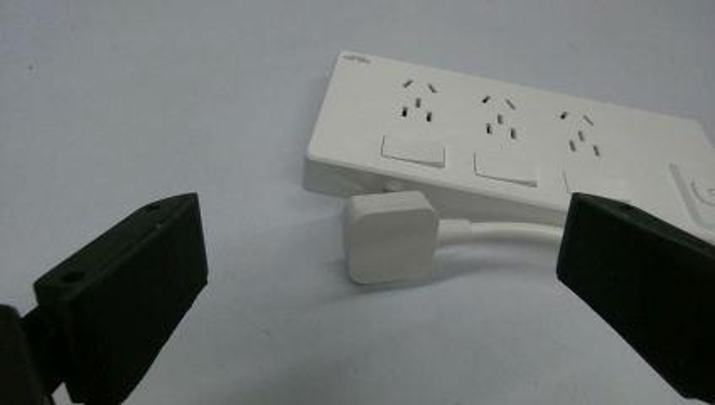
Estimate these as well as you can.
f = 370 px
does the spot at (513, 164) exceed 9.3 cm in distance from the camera Yes
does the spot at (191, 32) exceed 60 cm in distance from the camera No
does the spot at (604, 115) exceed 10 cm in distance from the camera Yes
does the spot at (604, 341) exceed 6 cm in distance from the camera Yes
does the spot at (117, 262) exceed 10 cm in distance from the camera No
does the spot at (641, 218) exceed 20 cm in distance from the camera No
